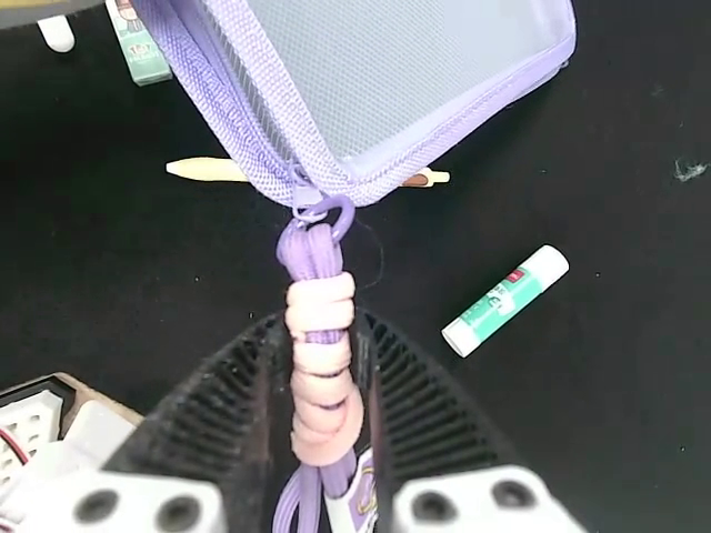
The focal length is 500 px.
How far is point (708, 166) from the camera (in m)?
0.339
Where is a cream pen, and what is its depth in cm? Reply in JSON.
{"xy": [200, 169], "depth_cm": 24.7}
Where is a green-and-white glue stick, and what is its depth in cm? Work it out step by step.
Pixel: (506, 300)
Edge pixels: (495, 286), (517, 313)
Apparent size = √((517 - 495)² + (313 - 286)²) = 35 px
Real size ≈ 2.1 cm
Depth = focal length × real size / apparent size = 500 × 2.1 / 35 = 30.0 cm
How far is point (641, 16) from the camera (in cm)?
30.9
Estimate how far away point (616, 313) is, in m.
0.335
